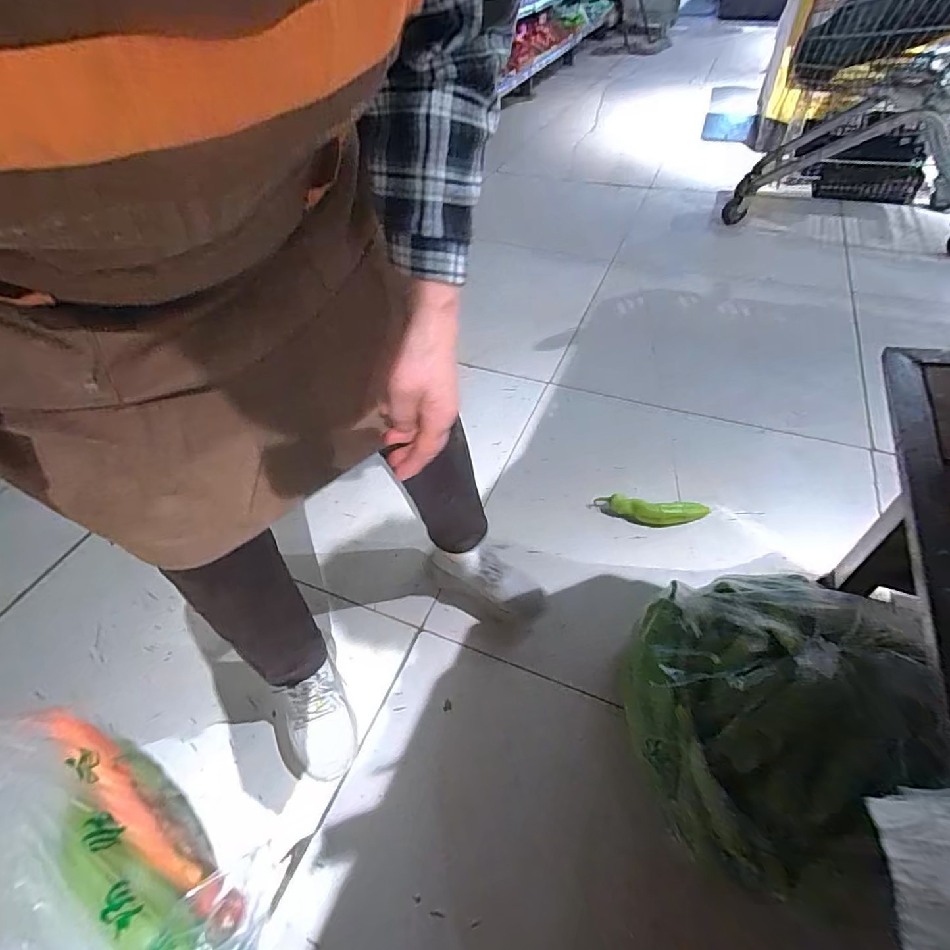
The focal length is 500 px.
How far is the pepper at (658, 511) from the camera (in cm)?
110.7
